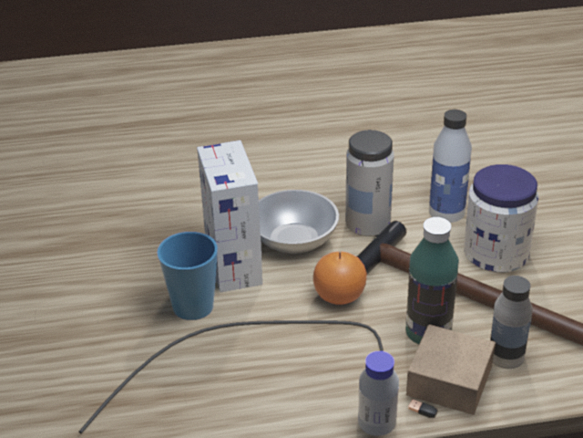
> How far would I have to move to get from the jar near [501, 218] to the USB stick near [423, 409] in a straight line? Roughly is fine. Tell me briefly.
Best guess: 1 foot.
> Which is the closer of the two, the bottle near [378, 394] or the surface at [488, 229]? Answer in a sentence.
It's the bottle near [378, 394].
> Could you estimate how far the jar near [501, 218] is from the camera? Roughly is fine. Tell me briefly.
Estimated at 4 feet.
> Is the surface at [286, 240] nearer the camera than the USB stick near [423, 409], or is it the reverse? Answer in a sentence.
The USB stick near [423, 409] is in front.
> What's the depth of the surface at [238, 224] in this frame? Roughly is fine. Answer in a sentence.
The depth is 4 feet.
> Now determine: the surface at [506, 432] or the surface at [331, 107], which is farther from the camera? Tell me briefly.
Looks like the surface at [331, 107].
